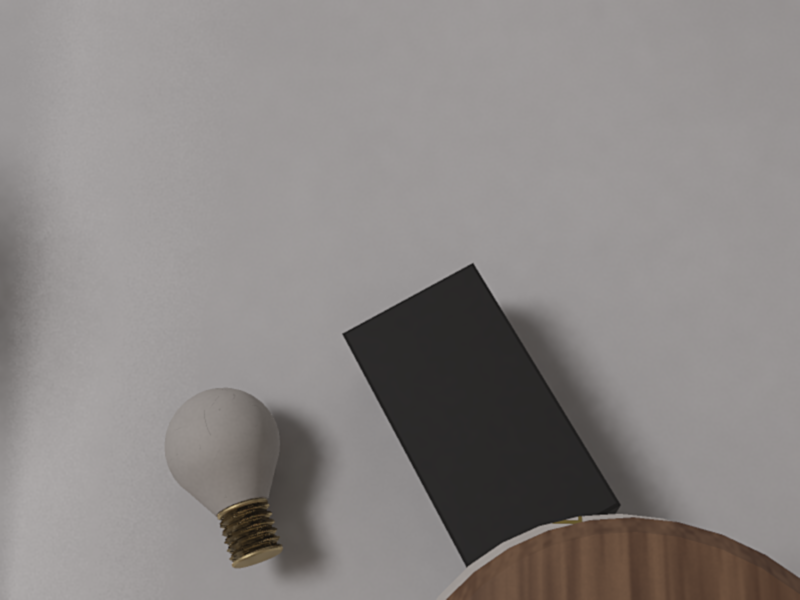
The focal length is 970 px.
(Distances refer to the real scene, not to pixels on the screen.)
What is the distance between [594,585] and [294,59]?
0.630ft

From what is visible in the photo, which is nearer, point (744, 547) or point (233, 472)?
point (744, 547)

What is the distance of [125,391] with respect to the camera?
243mm

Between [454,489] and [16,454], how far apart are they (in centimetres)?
11.5

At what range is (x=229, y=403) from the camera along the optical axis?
0.703 feet

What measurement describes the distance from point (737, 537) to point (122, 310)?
6.24 inches

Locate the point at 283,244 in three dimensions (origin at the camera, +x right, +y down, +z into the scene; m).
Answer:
(-0.030, -0.014, 0.251)

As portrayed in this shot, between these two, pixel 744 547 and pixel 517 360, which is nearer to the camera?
pixel 744 547

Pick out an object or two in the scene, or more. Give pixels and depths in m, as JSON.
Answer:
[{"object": "bulb", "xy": [229, 467], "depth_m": 0.210}]

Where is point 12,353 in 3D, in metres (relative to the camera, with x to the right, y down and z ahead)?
(-0.100, 0.014, 0.251)

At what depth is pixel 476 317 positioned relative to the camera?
0.208 meters

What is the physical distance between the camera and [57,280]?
256 mm

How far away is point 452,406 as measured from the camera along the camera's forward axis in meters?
0.202

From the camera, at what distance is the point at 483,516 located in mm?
194

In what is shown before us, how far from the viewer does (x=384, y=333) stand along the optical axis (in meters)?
0.210

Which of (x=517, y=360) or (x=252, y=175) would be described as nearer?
(x=517, y=360)

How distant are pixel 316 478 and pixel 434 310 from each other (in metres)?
0.052

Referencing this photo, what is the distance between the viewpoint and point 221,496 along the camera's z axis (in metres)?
0.210
